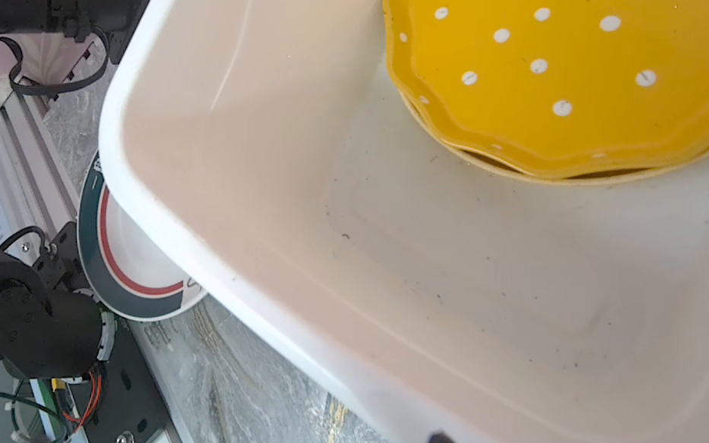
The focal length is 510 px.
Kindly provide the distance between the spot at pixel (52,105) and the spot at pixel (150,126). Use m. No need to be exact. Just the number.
0.41
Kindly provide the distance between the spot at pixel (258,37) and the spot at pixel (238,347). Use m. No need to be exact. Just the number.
0.21
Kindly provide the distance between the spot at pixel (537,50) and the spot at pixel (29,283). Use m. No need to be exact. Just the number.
0.34
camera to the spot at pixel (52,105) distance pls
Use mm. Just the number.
519
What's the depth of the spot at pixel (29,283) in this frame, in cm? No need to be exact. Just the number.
32
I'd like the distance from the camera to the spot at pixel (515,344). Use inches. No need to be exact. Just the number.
12
